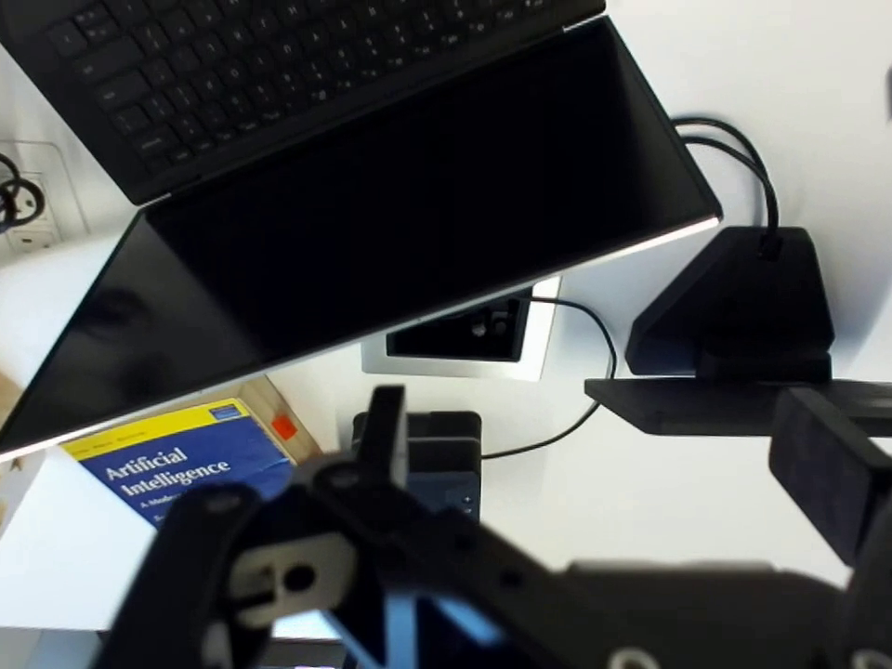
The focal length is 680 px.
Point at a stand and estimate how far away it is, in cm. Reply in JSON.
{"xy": [732, 307], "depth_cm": 53.4}
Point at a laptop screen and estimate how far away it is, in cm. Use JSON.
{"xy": [400, 203], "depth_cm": 34.2}
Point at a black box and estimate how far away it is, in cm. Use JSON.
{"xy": [444, 465], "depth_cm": 57.9}
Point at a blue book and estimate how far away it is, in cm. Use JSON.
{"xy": [203, 456], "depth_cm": 55.5}
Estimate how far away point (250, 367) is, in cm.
28.6
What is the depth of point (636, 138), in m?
0.303
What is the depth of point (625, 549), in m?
0.781
